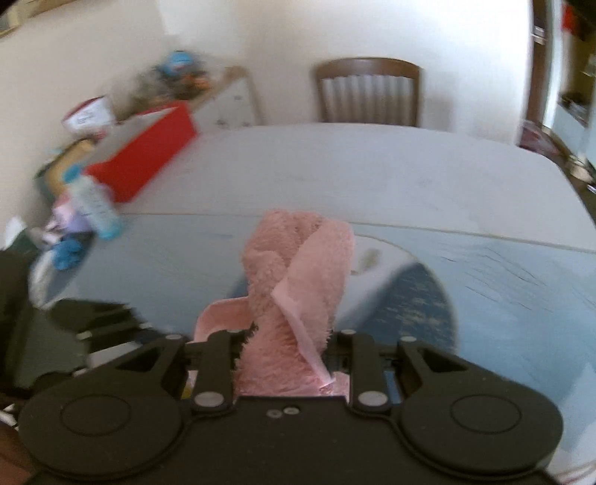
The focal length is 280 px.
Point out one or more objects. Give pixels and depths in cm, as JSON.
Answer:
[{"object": "pink cloth", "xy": [294, 284], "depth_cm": 11.0}]

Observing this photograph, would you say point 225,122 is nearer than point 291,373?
No

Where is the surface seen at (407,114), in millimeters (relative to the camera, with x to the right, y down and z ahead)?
(477, -612, 1016)

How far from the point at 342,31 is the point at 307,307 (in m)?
1.20

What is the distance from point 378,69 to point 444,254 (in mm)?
963

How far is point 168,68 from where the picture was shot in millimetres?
917

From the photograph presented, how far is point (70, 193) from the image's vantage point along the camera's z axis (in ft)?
1.13

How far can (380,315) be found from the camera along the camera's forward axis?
0.26m

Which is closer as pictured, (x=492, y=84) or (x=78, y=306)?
(x=78, y=306)

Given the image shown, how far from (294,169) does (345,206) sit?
13.6cm

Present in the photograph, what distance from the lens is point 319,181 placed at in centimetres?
42.3

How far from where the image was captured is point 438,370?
0.07 metres

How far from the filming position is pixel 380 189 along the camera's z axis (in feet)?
1.26

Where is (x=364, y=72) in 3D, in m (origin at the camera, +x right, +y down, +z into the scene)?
(0.274, -0.739, 0.914)

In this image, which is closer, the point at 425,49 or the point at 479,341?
the point at 479,341

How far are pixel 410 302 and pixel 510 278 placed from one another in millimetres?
133

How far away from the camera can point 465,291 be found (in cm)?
25.6

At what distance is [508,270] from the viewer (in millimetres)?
256
